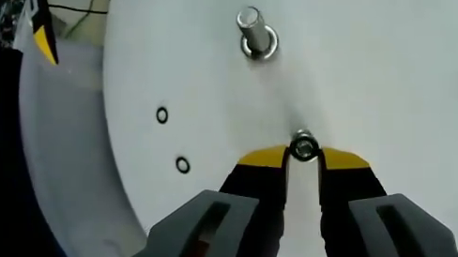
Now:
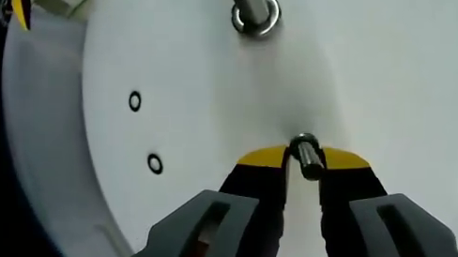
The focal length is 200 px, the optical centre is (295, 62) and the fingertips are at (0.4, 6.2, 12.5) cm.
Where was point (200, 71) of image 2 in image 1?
[216, 88]
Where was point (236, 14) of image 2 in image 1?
[244, 43]
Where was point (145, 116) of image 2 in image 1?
[172, 127]
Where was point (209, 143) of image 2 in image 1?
[228, 144]
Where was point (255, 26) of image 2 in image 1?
[260, 53]
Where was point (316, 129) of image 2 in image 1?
[314, 131]
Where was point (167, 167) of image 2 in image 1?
[193, 167]
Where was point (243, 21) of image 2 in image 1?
[250, 49]
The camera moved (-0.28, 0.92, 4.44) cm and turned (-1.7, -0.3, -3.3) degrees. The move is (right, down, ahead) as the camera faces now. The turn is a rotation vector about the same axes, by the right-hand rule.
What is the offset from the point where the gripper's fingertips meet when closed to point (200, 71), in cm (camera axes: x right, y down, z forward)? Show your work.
Same point in image 1: (216, 88)
Lens distortion: too large to triangulate
Estimated depth ≈ 14.5 cm
Right of the camera ≈ -7.5 cm
Down from the camera ≈ 0.8 cm
Offset = (right, down, depth) - fingertips = (-7.5, 0.8, 14.5) - (0.4, 6.2, 12.5) = (-7.9, -5.4, 2.0) cm
Between the fingers? no
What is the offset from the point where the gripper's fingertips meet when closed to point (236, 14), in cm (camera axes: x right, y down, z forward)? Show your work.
Same point in image 1: (244, 43)
Lens distortion: too large to triangulate
Estimated depth ≈ 14.2 cm
Right of the camera ≈ -4.4 cm
Down from the camera ≈ -3.6 cm
Offset = (right, down, depth) - fingertips = (-4.4, -3.6, 14.2) - (0.4, 6.2, 12.5) = (-4.8, -9.8, 1.7) cm
Between the fingers? no
